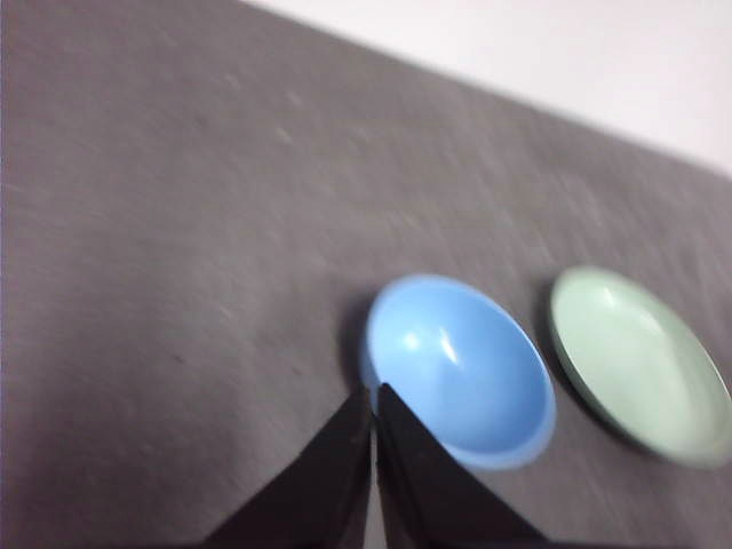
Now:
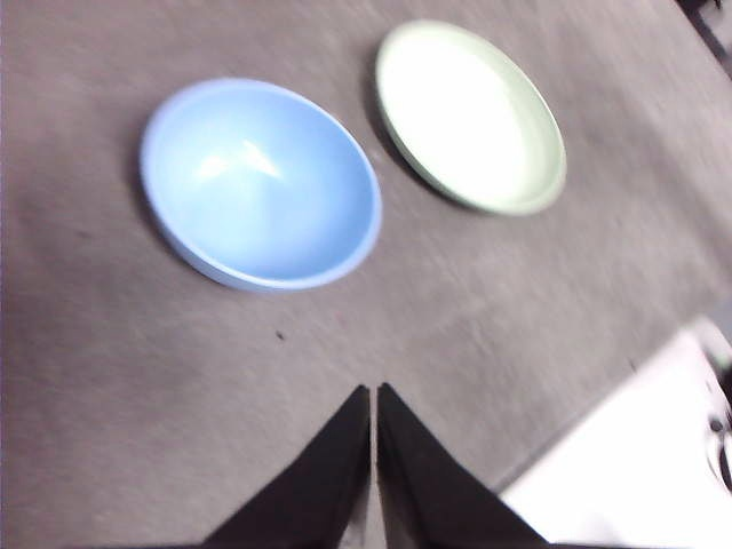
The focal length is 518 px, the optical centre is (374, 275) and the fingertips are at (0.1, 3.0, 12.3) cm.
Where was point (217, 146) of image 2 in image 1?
[417, 328]
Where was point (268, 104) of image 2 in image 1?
[466, 304]
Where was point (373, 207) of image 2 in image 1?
[546, 411]
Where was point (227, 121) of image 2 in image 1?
[430, 310]
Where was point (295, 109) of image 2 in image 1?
[488, 314]
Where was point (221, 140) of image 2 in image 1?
[421, 323]
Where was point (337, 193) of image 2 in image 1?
[511, 392]
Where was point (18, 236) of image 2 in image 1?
[252, 359]
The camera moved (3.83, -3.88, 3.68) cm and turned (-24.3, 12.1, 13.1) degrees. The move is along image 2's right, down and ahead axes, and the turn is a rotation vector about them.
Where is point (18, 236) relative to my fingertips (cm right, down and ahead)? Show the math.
In image 1: (252, 359)
Lens distortion: small
With the camera's turn undone = (252, 359) rotated by (24.3, -12.1, -13.1) degrees = (124, 176)
Disparity in x = 124 - 18 = 106 px
Pixels from centre = 124 - 374 = -250 px
Depth = (focal length × move right - pixels from centre × move ahead) / disparity = (518 × 3.83 - (-250) × 3.68) / 106 = (1983.94 - (-920)) / 106 = 2903.94 / 106 = 27.4 cm
Right of the camera = (x - centre x) × depth / focal length = (18 - 374) × 27.4 / 518 = -18.8 cm
Down from the camera = (y - centre y) × depth / focal length = (236 - 275) × 27.4 / 518 = -2.1 cm
From the fingertips = (right, down, depth) - fingertips = (-18.8, -2.1, 27.4) - (0.1, 3.0, 12.3) = (-18.9, -5.1, 15.1) cm
Would the fingertips close on that exact spot? no
